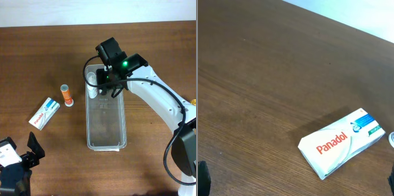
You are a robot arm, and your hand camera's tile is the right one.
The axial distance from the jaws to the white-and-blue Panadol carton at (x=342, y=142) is 0.122m.
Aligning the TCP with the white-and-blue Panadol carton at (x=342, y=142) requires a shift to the right.
